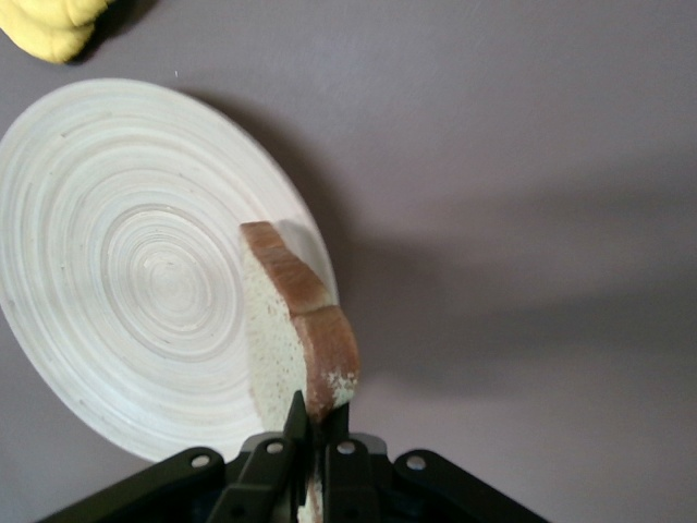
Please report the distance between the lens and the bread located at [290, 332]. (Unit: millimetres) 149 mm
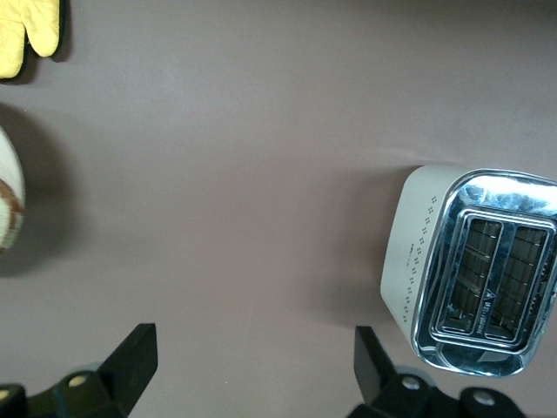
Please report the distance between the lens and the toaster located at [418, 252]. (Unit: millimetres) 425 mm
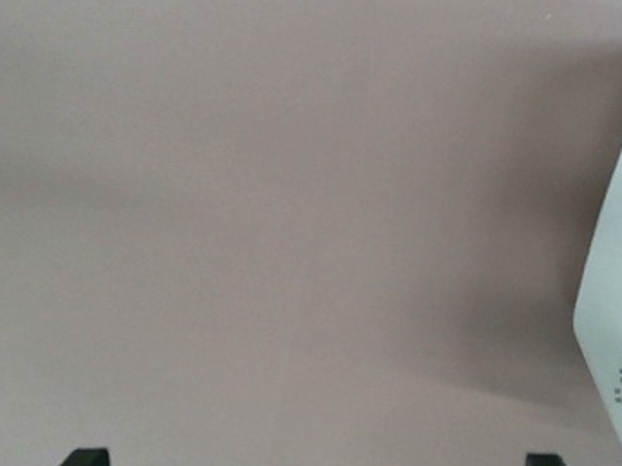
Please report the distance between the lens and the spot at [122, 20]. (Unit: millimetres) 512 mm
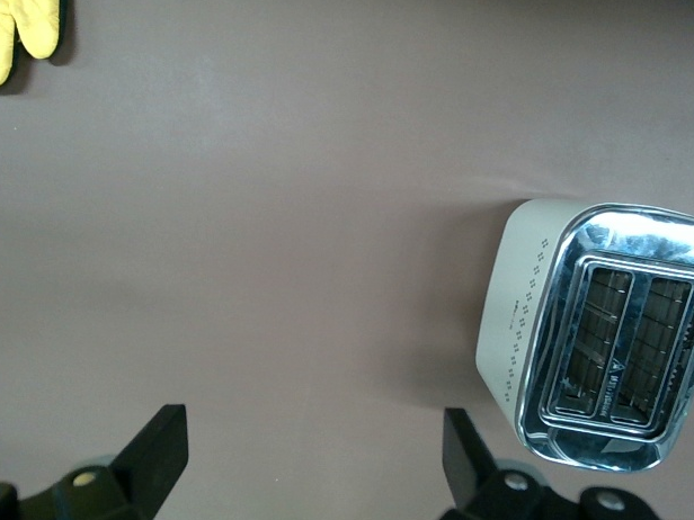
Please report the distance between the lens and the cream-white toaster located at [598, 335]. (Unit: millimetres) 411 mm
